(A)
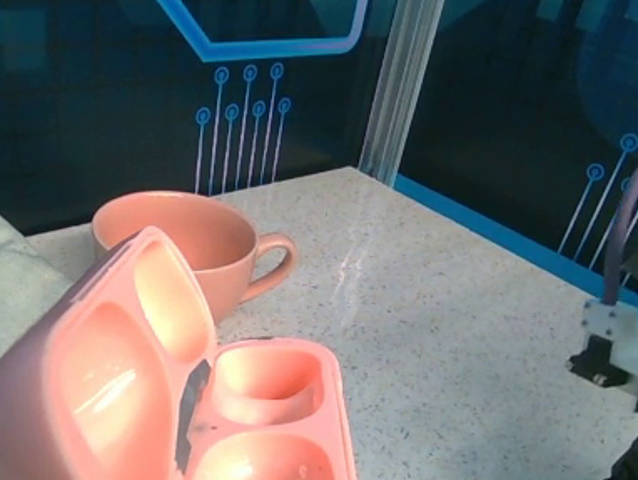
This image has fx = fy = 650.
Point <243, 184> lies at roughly 28.8in from the camera.
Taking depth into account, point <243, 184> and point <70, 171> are 8.4in apart.
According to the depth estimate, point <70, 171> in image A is 22.4in from the camera.
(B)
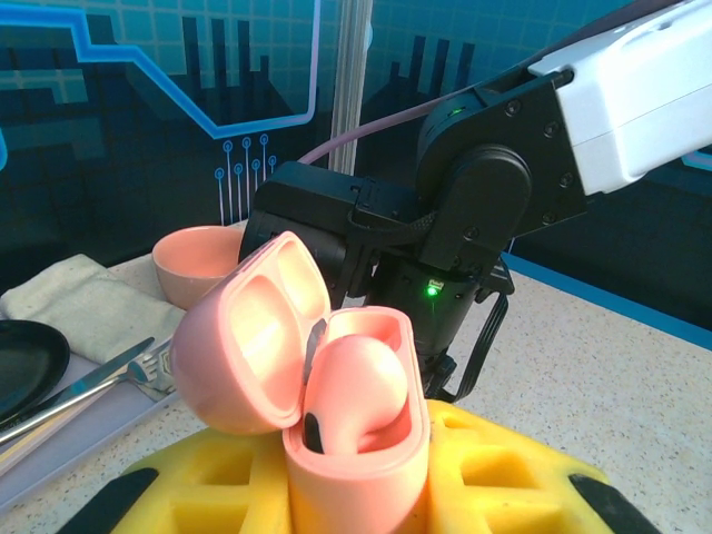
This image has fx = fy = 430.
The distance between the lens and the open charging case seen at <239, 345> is 2.5in.
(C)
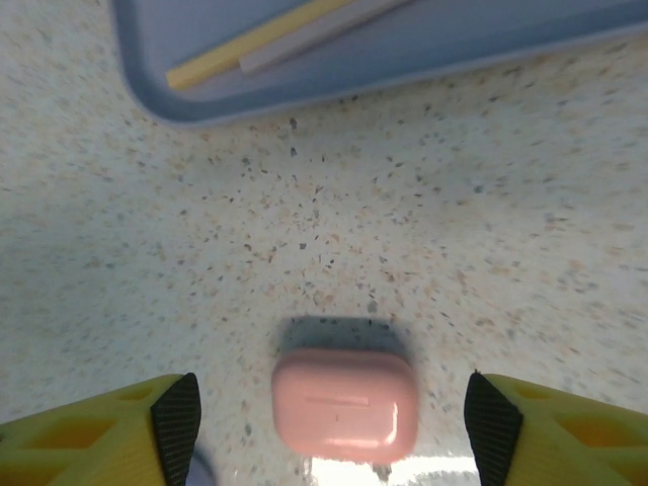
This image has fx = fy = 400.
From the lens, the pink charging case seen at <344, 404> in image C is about 6.0in away.
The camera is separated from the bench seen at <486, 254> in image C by 6.0in.
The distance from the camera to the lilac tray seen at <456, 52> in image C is 5.7in.
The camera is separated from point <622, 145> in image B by 6.7in.
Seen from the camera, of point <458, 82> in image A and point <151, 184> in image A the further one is point <458, 82> in image A.
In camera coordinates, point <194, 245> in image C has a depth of 7.3in.
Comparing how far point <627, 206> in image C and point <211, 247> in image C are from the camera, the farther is point <211, 247> in image C.
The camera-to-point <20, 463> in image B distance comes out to 12.7in.
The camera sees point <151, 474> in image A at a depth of 2.6in.
